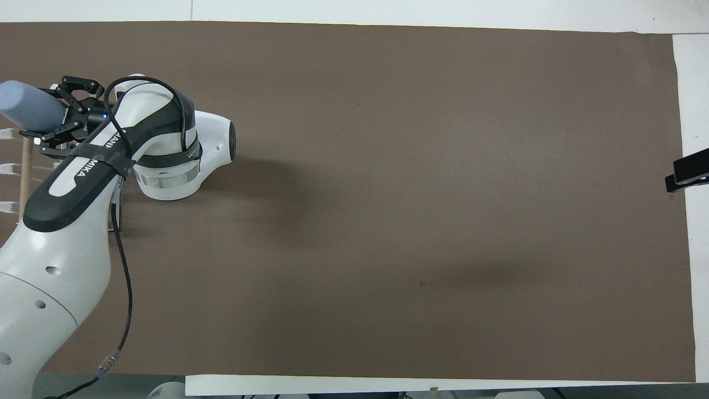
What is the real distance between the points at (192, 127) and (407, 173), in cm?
47.4
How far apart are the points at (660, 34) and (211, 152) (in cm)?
103.7
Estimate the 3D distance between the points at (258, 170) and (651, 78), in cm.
93.7
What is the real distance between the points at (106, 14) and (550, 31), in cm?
104.5
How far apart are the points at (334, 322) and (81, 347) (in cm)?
54.6
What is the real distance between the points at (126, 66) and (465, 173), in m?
0.82
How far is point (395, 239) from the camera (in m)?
0.85
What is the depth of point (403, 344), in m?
0.82
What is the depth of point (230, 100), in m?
0.88
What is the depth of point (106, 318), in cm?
81.9
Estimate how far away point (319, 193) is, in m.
0.85
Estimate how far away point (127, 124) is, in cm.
47.4
